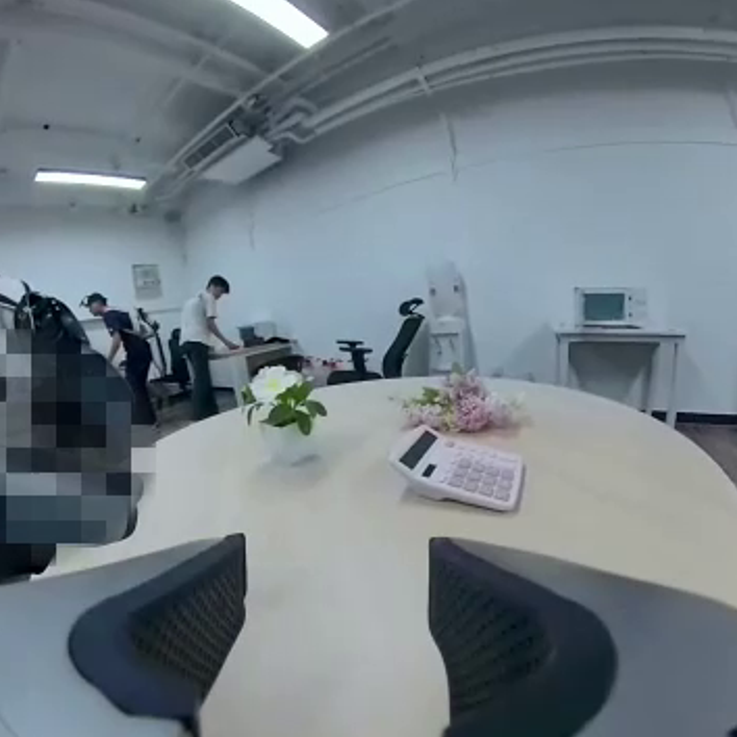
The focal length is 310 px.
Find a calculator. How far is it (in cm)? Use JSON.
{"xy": [461, 467], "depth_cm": 37.3}
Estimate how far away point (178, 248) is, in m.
5.002
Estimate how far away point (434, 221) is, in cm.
274.7
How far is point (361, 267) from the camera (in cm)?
329.0
